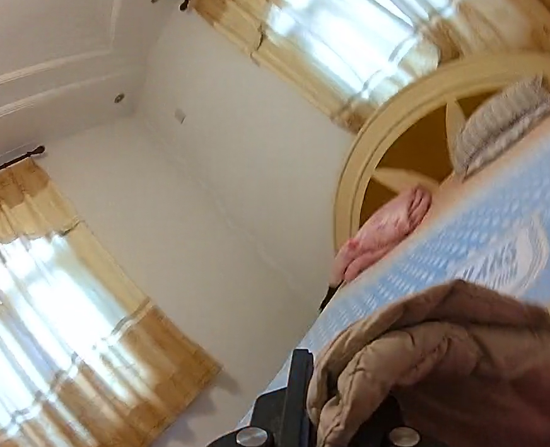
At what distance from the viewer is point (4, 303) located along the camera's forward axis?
167.2 centimetres

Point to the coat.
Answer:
(443, 330)

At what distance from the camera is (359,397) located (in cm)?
7.5

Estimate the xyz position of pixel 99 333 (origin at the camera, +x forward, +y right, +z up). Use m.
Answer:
(1.902, -0.970, -0.570)

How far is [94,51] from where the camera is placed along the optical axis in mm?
2281

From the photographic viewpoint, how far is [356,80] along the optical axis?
6.816ft

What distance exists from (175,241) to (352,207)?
47.34 inches

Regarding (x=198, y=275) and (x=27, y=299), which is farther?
(x=198, y=275)

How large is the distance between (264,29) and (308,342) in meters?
1.82

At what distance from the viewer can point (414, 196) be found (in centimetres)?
187.7

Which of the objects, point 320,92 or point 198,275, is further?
point 198,275

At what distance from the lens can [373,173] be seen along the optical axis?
219.0 centimetres

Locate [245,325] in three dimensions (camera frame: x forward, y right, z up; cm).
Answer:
(249.8, -20.1, -67.0)

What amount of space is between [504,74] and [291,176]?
1.48 metres

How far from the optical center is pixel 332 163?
2.38m

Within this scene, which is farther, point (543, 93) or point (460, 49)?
point (460, 49)

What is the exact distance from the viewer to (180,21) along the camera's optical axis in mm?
2493

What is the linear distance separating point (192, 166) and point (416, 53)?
184.9 centimetres
